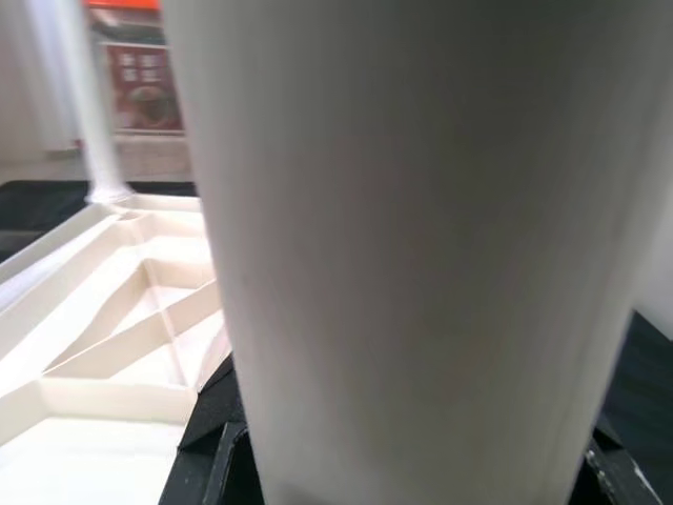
For point (59, 423) and point (73, 43), whose distance to the camera is larger? Point (73, 43) is more distant.
Check whether the distance from the camera to point (128, 390) exceeds 16cm. Reply YES or NO. YES.
How far back from the lens is point (632, 86)? I need it in centimeters. Round it. About 4cm from the camera.
In this image, is point (619, 230) over 2cm away from the camera? Reply YES or NO. YES.
dist point (128, 390) to point (73, 43)? I need it in centimeters. Round it. That's roughly 38cm.
